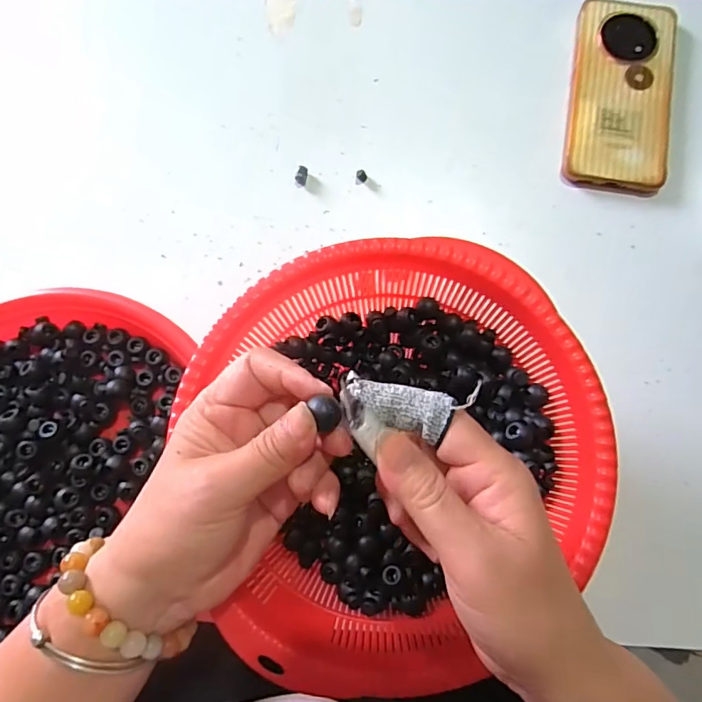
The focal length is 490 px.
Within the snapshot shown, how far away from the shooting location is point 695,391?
1.487 feet

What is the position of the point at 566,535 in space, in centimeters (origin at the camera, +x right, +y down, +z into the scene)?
(11.8, 10.1, 26.5)

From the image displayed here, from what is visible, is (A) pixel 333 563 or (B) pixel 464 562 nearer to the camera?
(B) pixel 464 562

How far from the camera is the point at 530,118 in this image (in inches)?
15.55

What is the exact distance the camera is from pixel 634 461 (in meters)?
0.509

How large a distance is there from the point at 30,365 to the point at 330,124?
28.7cm

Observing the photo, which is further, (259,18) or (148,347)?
(259,18)

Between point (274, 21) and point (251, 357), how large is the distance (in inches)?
13.39

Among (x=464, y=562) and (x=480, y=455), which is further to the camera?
(x=480, y=455)

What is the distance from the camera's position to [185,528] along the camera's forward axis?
19.5 cm

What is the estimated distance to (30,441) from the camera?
1.097 ft

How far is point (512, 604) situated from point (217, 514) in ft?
0.382

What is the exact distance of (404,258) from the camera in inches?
11.33

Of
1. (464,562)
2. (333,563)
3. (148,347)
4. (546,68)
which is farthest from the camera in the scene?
(546,68)

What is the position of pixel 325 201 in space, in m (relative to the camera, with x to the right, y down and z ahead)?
(-0.019, -0.116, 0.386)

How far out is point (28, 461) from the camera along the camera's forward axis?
1.090 feet

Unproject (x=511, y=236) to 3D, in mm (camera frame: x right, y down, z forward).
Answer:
(124, -88, 379)

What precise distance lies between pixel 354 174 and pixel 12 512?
0.342 metres

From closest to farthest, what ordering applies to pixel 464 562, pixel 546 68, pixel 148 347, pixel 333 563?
1. pixel 464 562
2. pixel 333 563
3. pixel 148 347
4. pixel 546 68

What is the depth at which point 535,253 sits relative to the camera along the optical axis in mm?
382

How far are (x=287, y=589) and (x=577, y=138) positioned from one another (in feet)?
1.259

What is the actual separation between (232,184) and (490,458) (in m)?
0.302

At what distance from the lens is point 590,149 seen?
377 mm
